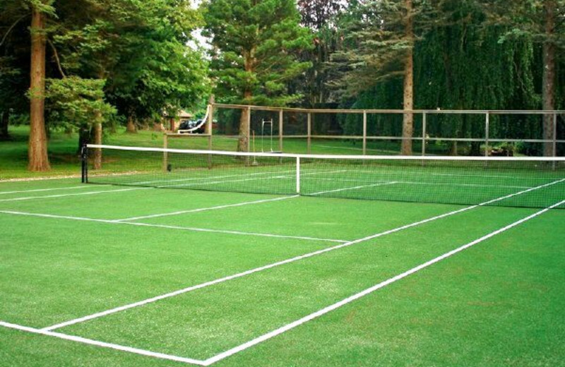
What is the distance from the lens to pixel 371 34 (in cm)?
3419

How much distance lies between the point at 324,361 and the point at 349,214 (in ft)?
27.6

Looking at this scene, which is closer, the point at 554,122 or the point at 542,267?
the point at 542,267

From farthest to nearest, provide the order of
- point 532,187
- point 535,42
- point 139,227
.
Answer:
point 535,42 > point 532,187 > point 139,227

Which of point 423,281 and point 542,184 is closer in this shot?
point 423,281

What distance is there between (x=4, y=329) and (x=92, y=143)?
23951mm

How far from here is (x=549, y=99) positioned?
3011 centimetres

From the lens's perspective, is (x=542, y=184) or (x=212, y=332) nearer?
(x=212, y=332)

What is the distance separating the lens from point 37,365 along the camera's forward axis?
492cm

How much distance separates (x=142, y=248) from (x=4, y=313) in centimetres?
339

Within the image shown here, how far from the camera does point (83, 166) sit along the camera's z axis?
20703 millimetres

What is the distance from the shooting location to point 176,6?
28891 millimetres

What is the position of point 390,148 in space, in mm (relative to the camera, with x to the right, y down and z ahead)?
(6437, -2076, 42156)

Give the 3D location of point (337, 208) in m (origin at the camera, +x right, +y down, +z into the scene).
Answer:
(1.12, 0.51, 14.39)

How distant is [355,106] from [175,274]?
38.5 meters

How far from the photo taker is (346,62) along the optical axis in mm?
47094

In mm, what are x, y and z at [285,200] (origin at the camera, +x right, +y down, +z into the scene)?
(72, 374, 15984)

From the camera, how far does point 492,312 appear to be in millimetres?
6344

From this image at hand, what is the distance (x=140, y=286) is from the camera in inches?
291

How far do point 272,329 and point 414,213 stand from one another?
27.0ft

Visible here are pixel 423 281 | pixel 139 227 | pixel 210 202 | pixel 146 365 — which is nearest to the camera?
pixel 146 365

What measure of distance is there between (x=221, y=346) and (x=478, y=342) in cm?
197

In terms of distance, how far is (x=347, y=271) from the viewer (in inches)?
322
